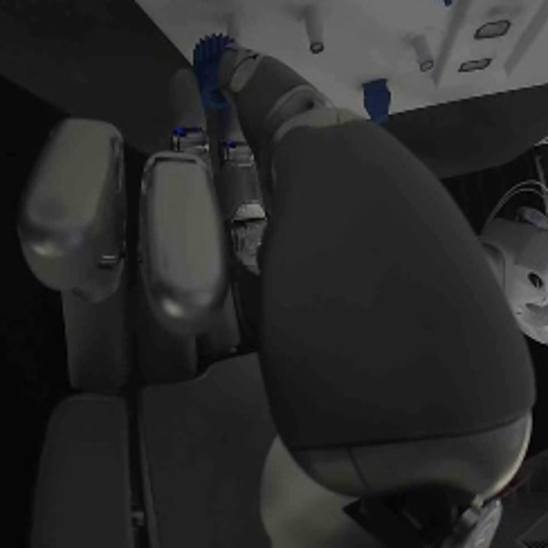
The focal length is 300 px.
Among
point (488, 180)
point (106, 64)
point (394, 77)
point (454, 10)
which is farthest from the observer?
point (488, 180)

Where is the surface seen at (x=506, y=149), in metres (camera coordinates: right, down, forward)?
(0.415, -0.153, 0.415)

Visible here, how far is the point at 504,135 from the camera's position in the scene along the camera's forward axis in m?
0.341

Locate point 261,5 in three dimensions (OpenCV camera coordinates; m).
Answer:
(-0.007, -0.099, 0.116)

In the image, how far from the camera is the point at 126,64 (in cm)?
14.8

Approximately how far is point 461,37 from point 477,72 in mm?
56

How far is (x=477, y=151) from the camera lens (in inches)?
15.77

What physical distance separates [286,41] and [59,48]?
0.432 ft

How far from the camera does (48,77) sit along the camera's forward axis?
0.144 m

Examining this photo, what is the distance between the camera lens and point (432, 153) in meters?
0.387

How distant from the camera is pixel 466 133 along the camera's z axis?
1.042 ft

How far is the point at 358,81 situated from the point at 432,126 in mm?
150

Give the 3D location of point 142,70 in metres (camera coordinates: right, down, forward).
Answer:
(-0.084, -0.095, 0.156)

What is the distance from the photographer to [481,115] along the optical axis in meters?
0.268

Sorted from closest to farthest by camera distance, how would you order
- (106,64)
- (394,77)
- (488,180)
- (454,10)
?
(454,10) < (106,64) < (394,77) < (488,180)

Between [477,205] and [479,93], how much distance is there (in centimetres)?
122.1

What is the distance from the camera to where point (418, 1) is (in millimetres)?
114

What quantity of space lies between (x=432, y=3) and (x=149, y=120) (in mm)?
214

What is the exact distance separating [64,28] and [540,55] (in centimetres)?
31.7

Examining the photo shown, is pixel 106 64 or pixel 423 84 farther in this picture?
pixel 423 84

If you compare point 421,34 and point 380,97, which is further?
point 380,97

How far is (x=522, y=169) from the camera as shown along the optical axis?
1.096 meters

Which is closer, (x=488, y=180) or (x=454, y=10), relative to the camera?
(x=454, y=10)
